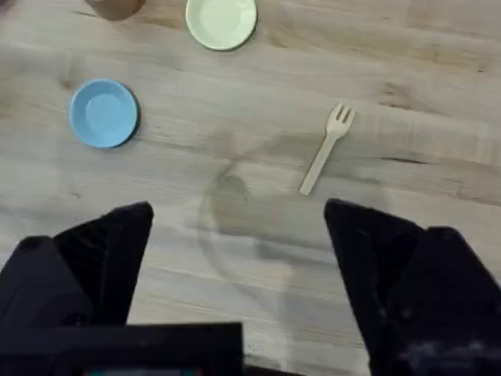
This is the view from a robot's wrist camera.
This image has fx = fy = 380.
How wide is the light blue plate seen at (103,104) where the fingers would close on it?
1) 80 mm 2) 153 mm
1
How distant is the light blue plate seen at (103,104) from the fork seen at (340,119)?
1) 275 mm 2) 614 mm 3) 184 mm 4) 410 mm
1
